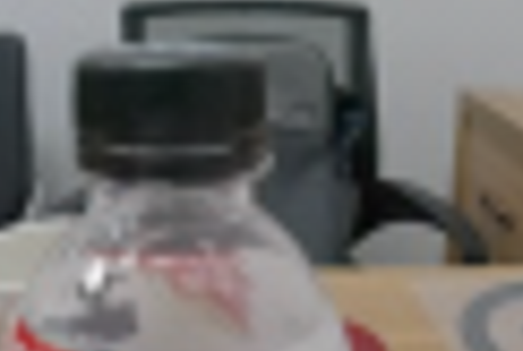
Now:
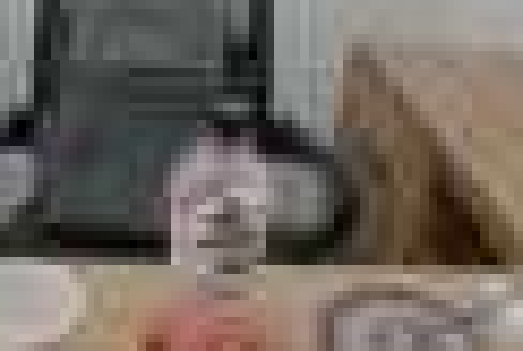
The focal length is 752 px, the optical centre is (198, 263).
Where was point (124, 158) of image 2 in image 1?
hidden
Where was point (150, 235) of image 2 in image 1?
hidden
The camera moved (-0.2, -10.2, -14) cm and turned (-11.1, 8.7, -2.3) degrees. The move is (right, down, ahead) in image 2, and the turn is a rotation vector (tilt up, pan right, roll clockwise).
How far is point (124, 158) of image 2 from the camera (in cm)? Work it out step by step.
Match in image 1: hidden, so can't triangulate
Depth ≈ 117.8 cm
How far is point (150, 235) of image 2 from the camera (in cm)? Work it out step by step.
Match in image 1: hidden, so can't triangulate
Depth ≈ 123.0 cm
